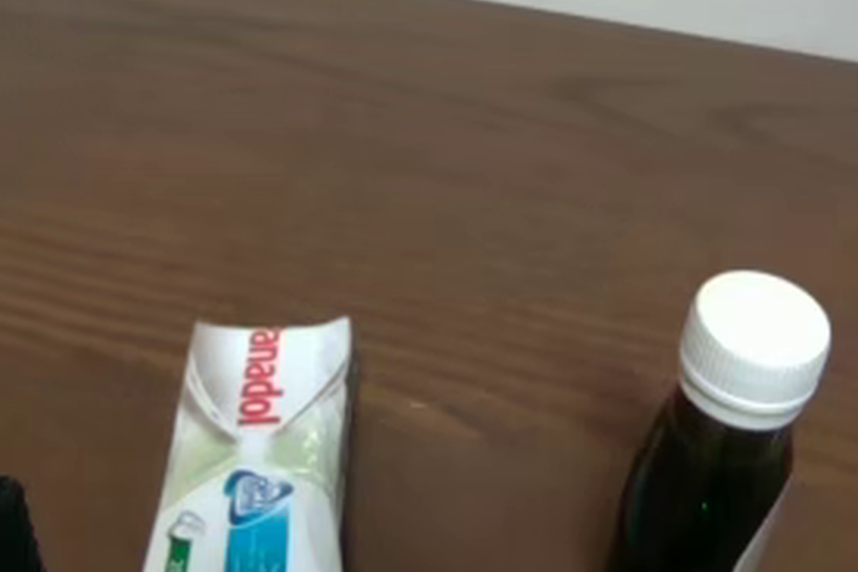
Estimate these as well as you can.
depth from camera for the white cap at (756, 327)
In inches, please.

8.4 inches

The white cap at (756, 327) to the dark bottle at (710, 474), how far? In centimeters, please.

3.5 centimeters

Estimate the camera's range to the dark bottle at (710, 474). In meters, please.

0.220 meters

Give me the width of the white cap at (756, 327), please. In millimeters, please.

28 millimeters

